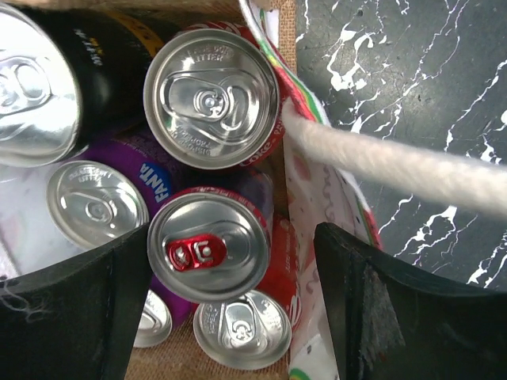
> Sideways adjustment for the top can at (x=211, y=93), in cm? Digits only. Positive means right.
-0.8
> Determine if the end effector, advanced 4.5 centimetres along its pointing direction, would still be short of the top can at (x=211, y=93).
no
